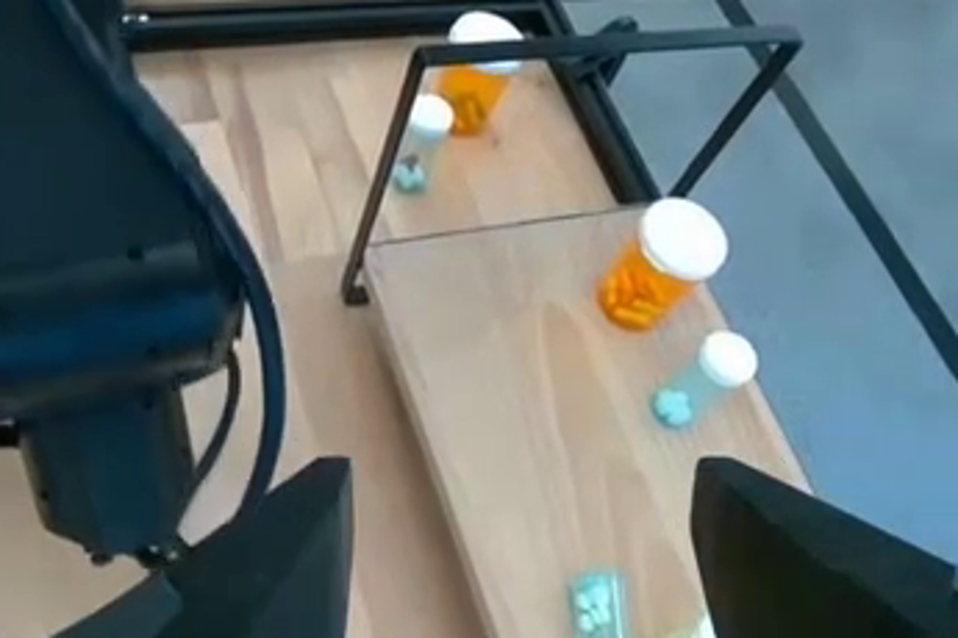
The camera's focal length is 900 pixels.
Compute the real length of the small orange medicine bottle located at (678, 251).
75 millimetres
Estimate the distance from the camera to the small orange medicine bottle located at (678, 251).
442 millimetres
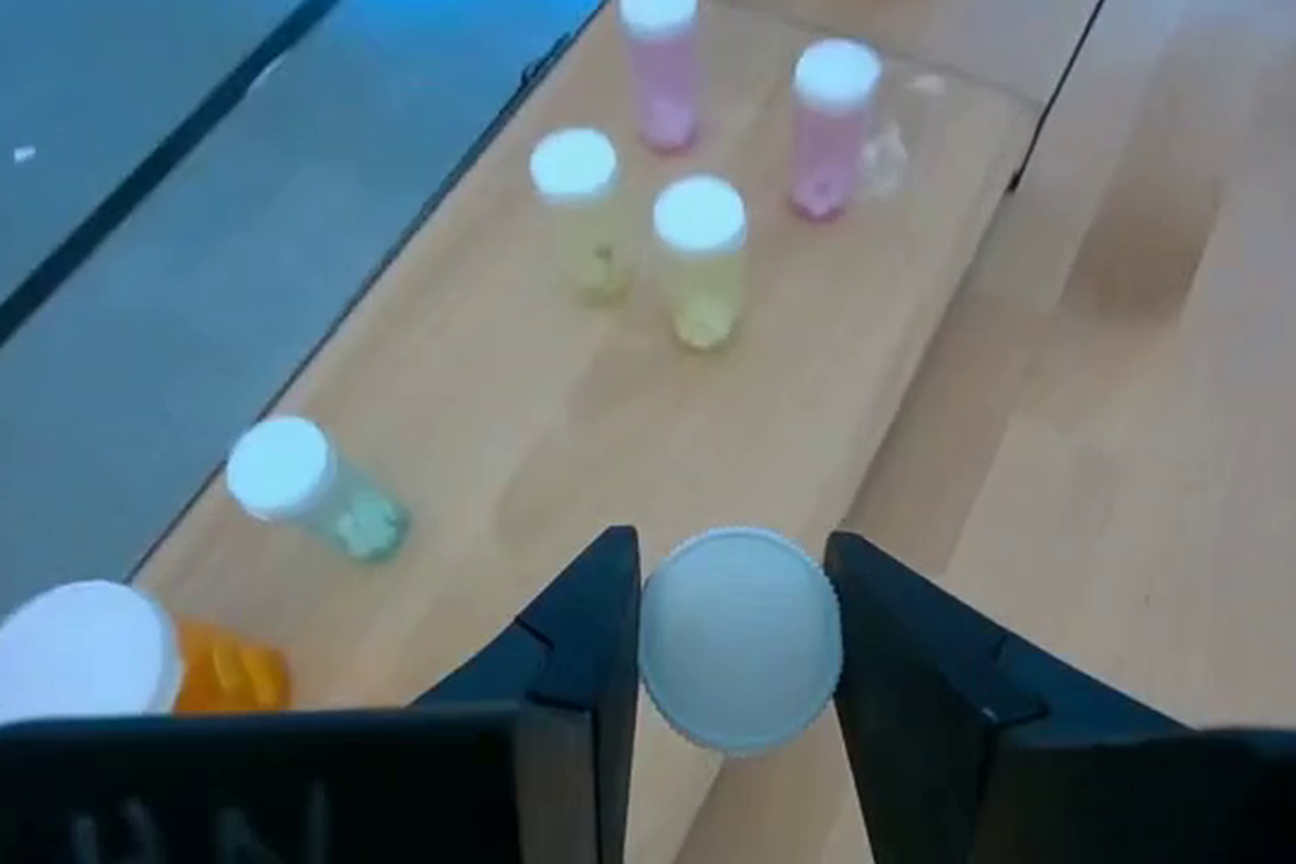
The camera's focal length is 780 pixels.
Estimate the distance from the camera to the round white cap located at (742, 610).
94 millimetres
